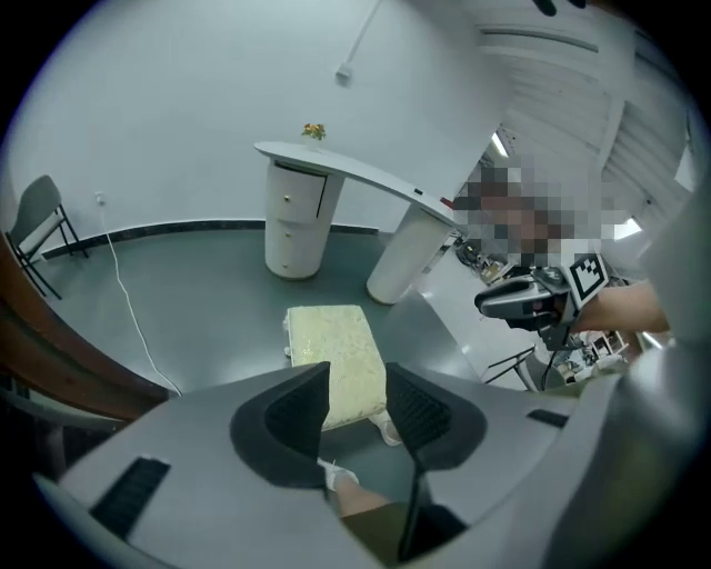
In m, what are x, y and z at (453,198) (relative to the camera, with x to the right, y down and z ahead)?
(1.356, -1.249, 2.068)

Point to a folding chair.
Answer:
(39, 229)

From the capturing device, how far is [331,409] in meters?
0.337

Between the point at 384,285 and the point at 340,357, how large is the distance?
774mm

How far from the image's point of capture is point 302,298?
1067 millimetres

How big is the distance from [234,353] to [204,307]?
350 millimetres

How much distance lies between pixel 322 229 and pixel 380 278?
0.511 m

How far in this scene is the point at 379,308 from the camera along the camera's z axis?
1.252m

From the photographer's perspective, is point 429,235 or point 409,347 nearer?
point 429,235

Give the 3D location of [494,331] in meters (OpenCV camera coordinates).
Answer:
(2.148, 0.741, 2.186)

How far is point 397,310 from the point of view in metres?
1.305

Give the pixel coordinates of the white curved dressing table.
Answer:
(357, 171)

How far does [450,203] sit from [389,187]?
81.53 inches

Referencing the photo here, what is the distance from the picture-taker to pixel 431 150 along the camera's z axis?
1.339 m

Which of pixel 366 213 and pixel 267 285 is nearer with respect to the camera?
pixel 267 285

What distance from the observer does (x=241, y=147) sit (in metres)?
0.801

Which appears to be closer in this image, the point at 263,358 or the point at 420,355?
the point at 263,358

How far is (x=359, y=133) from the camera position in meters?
1.016

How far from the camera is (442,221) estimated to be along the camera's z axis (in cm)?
76.7
